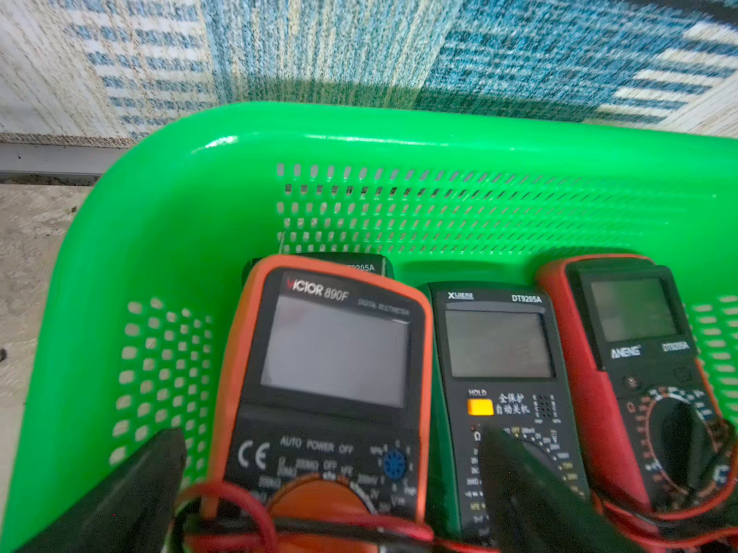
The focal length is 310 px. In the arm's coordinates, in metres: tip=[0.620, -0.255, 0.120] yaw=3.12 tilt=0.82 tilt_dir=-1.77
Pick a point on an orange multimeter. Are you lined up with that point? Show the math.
Orange multimeter: pixel (326, 373)
Where the gripper would land if it went straight down: (332, 441)
Gap right in the picture ~ -0.001 m
Gap up in the picture ~ 0.020 m
Picture right, in the arm's axes = (cos(yaw), sin(yaw)) = (cos(3.12), sin(3.12)) = (-1.000, 0.022)
Picture up, in the arm's axes = (-sin(yaw), cos(yaw)) = (-0.022, -1.000)
Move = gap right * picture right + gap up * picture up = -0.001 * (-1.000, 0.022) + 0.020 * (-0.022, -1.000) = (0.001, -0.020) m
Target = tip + move = (0.620, -0.255) + (0.001, -0.020) = (0.621, -0.275) m
Distance to move = sqrt(0.001**2 + (-0.020)**2) = 0.02002 m
Lined up (within 0.02 m)? 0.02002 >= 0.02, so no
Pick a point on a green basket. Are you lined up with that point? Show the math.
Green basket: pixel (336, 134)
Where the gripper would land if it went straight down: (332, 441)
Gap right in the picture ~ -0.001 m
Gap up in the picture ~ 0.102 m
Picture right, in the arm's axes = (cos(yaw), sin(yaw)) = (cos(3.12), sin(3.12)) = (-1.000, 0.022)
Picture up, in the arm's axes = (-sin(yaw), cos(yaw)) = (-0.022, -1.000)
Move = gap right * picture right + gap up * picture up = -0.001 * (-1.000, 0.022) + 0.102 * (-0.022, -1.000) = (-0.001, -0.102) m
Target = tip + move = (0.620, -0.255) + (-0.001, -0.102) = (0.619, -0.357) m
Distance to move = sqrt((-0.001)**2 + (-0.102)**2) = 0.102 m
Lined up (within 0.02 m)? 0.102 >= 0.02, so no
